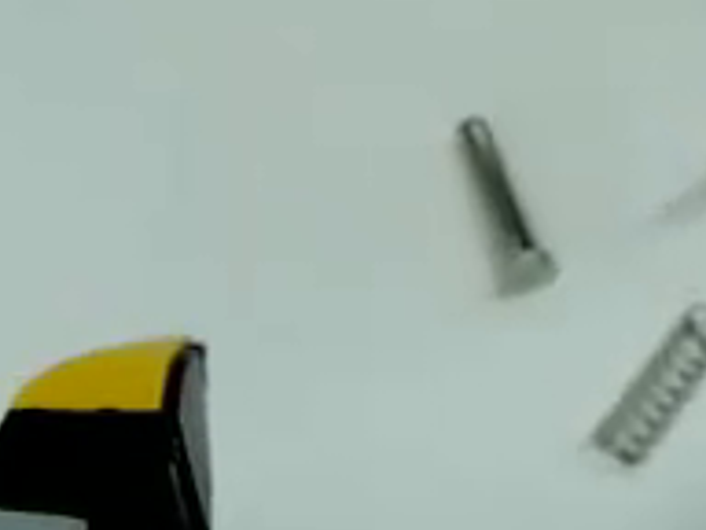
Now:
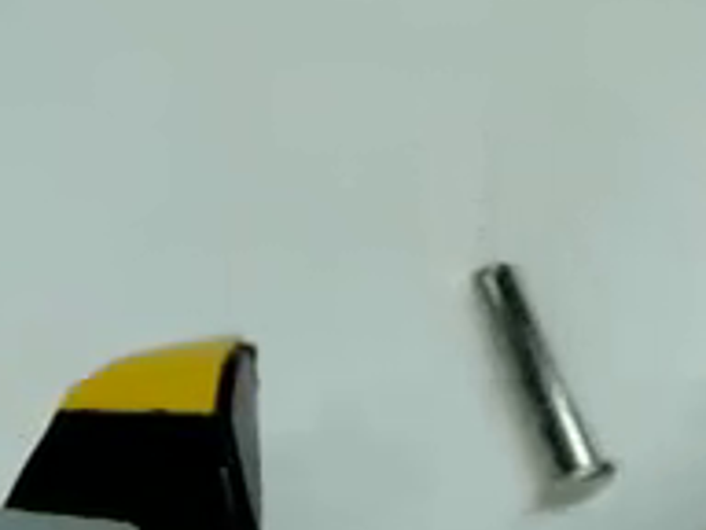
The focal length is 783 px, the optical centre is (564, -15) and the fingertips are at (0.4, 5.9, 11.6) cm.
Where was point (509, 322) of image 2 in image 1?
[487, 155]
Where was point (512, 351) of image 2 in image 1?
[487, 177]
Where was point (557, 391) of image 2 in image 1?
[520, 198]
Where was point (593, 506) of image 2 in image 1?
[538, 297]
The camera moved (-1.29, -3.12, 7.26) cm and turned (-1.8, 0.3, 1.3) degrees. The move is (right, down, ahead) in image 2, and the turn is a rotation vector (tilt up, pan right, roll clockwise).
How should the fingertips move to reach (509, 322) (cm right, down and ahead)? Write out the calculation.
In image 1: (487, 155)
Lens distortion: too large to triangulate
Estimated depth ≈ 16.7 cm
Right of the camera ≈ -1.3 cm
Down from the camera ≈ 7.7 cm
Offset = (right, down, depth) − fingertips = (-1.3, 7.7, 16.7) − (0.4, 5.9, 11.6) = (-1.7, 1.8, 5.1) cm
Between the fingers? no
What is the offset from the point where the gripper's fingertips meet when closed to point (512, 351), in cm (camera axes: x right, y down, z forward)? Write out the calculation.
In image 1: (487, 177)
Lens distortion: too large to triangulate
Estimated depth ≈ 16.3 cm
Right of the camera ≈ -1.2 cm
Down from the camera ≈ 8.3 cm
Offset = (right, down, depth) − fingertips = (-1.2, 8.3, 16.3) − (0.4, 5.9, 11.6) = (-1.6, 2.4, 4.7) cm
Between the fingers? no
